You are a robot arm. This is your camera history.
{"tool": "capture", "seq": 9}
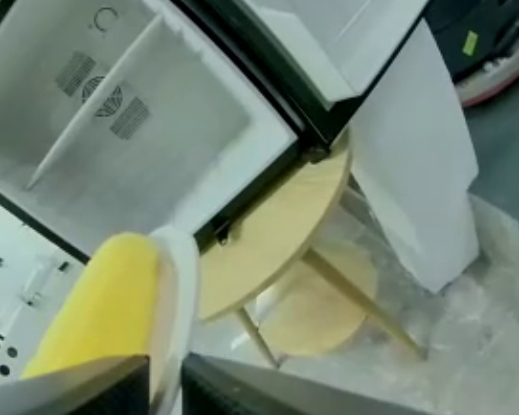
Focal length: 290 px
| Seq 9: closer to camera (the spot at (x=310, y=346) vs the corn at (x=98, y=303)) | the corn at (x=98, y=303) |
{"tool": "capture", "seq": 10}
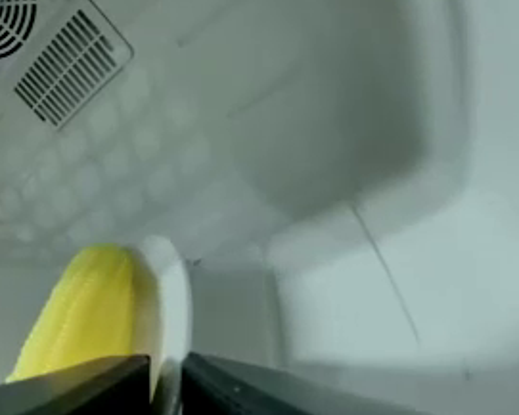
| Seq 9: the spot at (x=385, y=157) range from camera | 60.0 centimeters |
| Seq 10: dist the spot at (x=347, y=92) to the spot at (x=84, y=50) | 17.4 centimeters |
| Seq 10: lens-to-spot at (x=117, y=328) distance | 11.5 centimeters |
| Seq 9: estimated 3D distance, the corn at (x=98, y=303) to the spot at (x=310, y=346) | 72.1 centimeters |
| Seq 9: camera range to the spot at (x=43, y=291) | 375.7 centimeters |
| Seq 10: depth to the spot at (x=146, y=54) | 16.8 centimeters |
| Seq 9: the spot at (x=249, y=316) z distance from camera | 90.7 centimeters |
